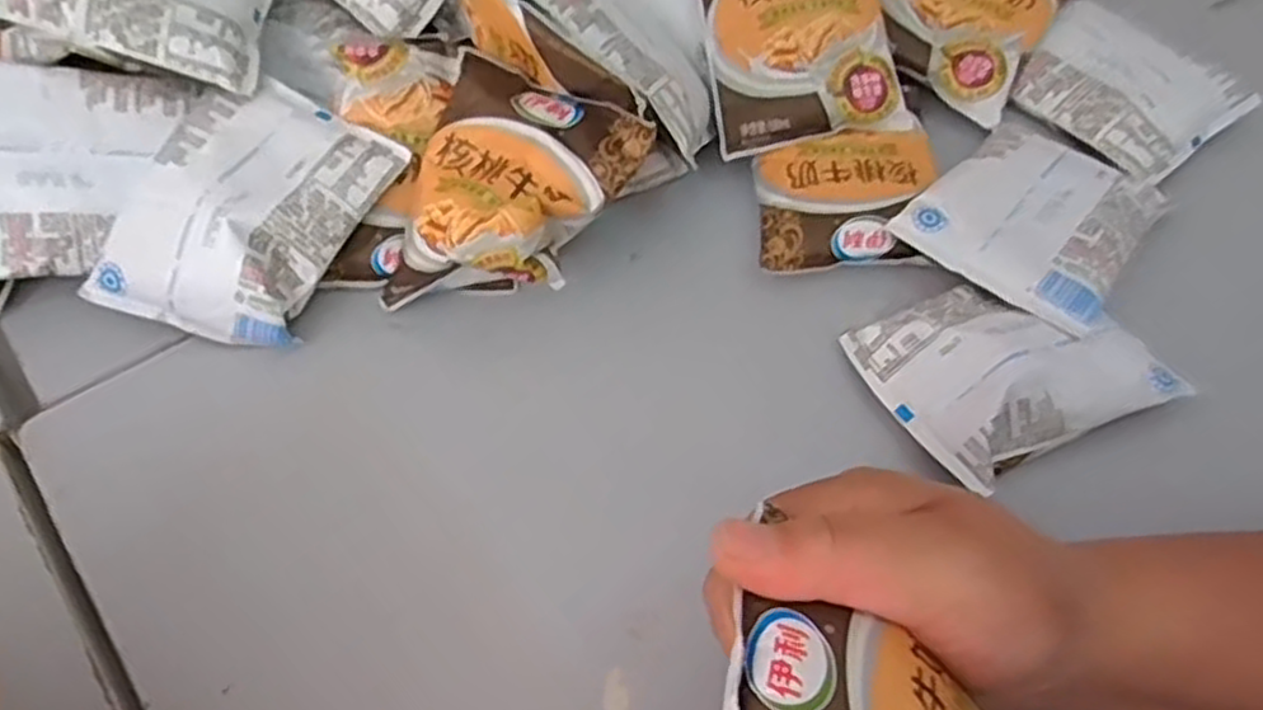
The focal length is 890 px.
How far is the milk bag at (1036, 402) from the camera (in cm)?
38.3
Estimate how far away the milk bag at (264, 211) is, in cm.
39.9
